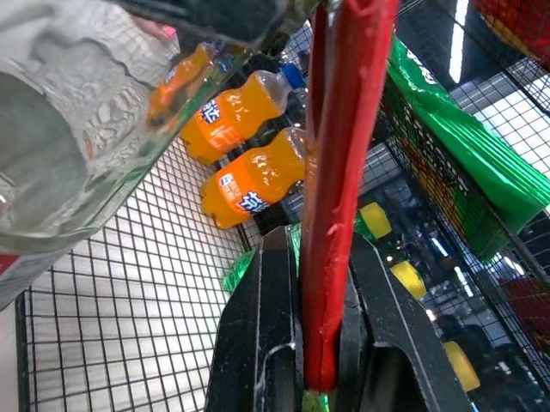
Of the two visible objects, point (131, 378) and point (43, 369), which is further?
point (131, 378)

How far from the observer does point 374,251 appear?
3.10 inches

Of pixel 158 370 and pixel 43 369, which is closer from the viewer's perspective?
pixel 43 369

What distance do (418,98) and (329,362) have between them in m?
0.143

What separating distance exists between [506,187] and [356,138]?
0.401 ft

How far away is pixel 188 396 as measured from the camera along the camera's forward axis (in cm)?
22.4

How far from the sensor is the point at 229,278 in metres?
0.348

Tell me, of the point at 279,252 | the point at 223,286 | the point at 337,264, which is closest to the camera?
the point at 337,264

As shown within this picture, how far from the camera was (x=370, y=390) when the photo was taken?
0.061 meters

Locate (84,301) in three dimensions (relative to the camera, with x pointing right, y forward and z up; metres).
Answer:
(-0.106, 0.191, -0.055)

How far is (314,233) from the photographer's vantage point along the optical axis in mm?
54

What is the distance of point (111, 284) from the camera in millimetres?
215

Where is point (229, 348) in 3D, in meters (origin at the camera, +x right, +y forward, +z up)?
(-0.008, 0.060, -0.026)

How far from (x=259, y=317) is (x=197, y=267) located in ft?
0.869

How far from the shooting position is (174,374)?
0.222 m

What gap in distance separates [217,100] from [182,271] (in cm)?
20.7

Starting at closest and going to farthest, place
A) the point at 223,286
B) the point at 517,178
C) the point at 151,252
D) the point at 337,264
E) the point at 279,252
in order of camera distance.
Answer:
1. the point at 337,264
2. the point at 279,252
3. the point at 517,178
4. the point at 151,252
5. the point at 223,286

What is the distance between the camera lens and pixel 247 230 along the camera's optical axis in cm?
44.3

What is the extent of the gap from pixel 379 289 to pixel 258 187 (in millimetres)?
292

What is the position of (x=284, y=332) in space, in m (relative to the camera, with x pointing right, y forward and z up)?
(0.002, 0.059, -0.022)

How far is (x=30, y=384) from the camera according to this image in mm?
142

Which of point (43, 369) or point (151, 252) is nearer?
point (43, 369)

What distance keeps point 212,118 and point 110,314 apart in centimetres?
25.5
